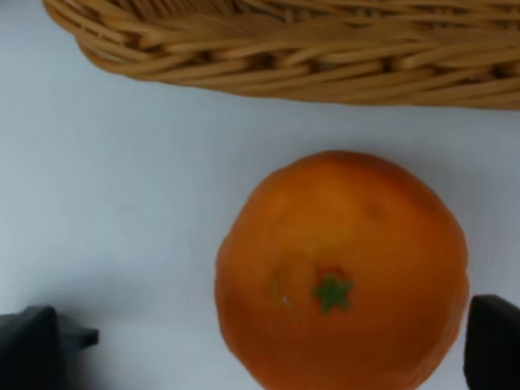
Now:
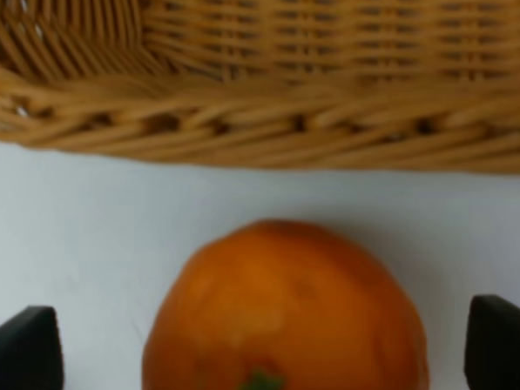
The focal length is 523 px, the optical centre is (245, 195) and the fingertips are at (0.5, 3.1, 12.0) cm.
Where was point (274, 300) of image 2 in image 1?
[346, 218]
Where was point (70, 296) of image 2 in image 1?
[130, 221]
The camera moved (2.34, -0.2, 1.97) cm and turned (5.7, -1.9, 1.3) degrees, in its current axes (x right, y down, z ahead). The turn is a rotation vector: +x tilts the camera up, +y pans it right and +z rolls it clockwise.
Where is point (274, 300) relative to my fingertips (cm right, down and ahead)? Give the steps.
Same point in image 1: (346, 218)
Lens distortion: small
Without the rotation = (346, 218) rotated by (-5.7, 1.9, -1.3) degrees = (366, 268)
Parallax in x = 366 - 274 = 92 px
Pixels from centre = 366 - 245 = 121 px
Depth = (focal length * move right - pixels from centre * move ahead) / parallax = (523 * 2.34 - 121 * 1.97) / 92 = (1223.82 - 238.37) / 92 = 985.45 / 92 = 10.7 cm
Right of the camera = (x - centre x) * depth / focal length = (274 - 245) * 10.7 / 523 = 0.6 cm
Down from the camera = (y - centre y) * depth / focal length = (300 - 195) * 10.7 / 523 = 2.1 cm
Offset = (right, down, depth) - fingertips = (0.6, 2.1, 10.7) - (0.5, 3.1, 12.0) = (0.1, -1.0, -1.3) cm
Would closing now pinch that exact spot? maybe
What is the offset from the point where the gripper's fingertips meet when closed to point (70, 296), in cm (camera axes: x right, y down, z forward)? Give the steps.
Same point in image 1: (130, 221)
Lens distortion: small
Without the rotation = (130, 221) rotated by (-5.7, 1.9, -1.3) degrees = (148, 276)
Parallax in x = 148 - 70 = 78 px
Pixels from centre = 148 - 245 = -97 px
Depth = (focal length * move right - pixels from centre * move ahead) / parallax = (523 * 2.34 - (-97) * 1.97) / 78 = (1223.82 - (-191.09)) / 78 = 1414.91 / 78 = 18.1 cm
Right of the camera = (x - centre x) * depth / focal length = (70 - 245) * 18.1 / 523 = -6.1 cm
Down from the camera = (y - centre y) * depth / focal length = (296 - 195) * 18.1 / 523 = 3.5 cm
Offset = (right, down, depth) - fingertips = (-6.1, 3.5, 18.1) - (0.5, 3.1, 12.0) = (-6.6, 0.4, 6.1) cm
Would closing now pinch that exact spot? no
